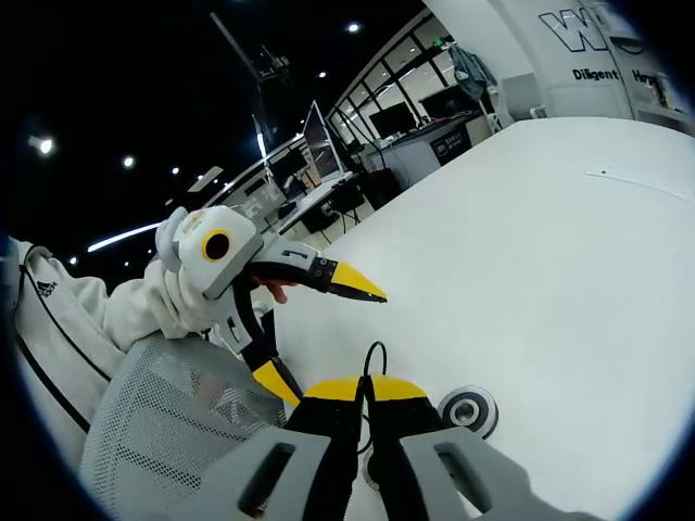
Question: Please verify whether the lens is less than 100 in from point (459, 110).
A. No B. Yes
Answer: B

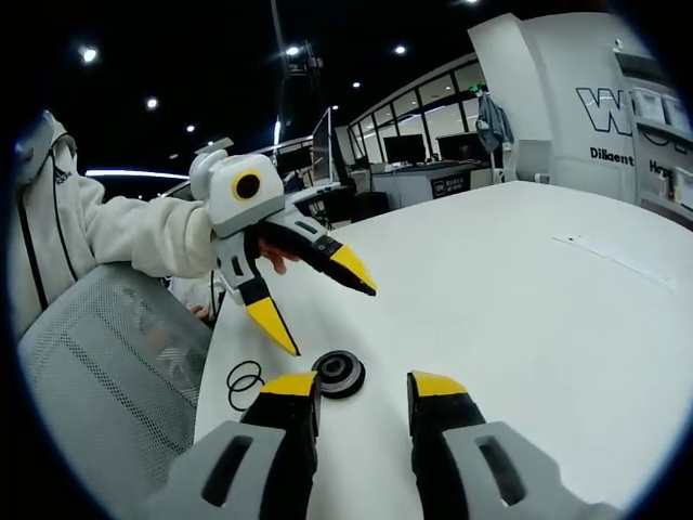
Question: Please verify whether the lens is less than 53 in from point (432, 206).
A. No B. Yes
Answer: B

